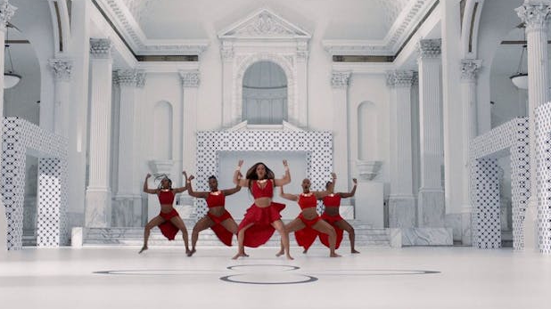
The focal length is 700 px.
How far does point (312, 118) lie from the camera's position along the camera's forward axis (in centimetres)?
2611

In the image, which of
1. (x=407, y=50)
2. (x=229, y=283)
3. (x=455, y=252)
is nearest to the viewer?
(x=229, y=283)

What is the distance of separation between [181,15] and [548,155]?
52.1 ft

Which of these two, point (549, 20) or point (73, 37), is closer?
point (549, 20)

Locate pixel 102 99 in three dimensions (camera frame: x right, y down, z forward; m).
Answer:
(-5.30, -1.69, 21.39)

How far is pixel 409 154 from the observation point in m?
25.7

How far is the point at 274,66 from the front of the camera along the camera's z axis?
89.0ft

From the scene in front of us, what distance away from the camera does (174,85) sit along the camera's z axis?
2612cm

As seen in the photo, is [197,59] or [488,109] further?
[197,59]

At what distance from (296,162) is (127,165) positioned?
616 centimetres

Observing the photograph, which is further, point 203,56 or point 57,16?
point 203,56

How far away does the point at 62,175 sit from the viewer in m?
17.4

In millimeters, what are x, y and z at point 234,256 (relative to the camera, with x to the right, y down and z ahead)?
(-634, 1586, 10960)

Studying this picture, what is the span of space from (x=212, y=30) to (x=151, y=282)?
21208mm

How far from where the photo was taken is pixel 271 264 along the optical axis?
8.58 metres

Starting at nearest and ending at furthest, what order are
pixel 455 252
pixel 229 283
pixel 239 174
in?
1. pixel 229 283
2. pixel 239 174
3. pixel 455 252

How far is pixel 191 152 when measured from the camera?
25618 mm

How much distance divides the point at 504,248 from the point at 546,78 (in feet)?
16.5

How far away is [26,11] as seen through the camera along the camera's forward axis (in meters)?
19.0

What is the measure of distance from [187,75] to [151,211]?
5.18 m

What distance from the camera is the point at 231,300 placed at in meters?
4.35

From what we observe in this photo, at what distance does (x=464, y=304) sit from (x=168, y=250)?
35.2 ft

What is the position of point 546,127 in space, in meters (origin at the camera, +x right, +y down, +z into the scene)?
(5.31, -0.52, 13.89)
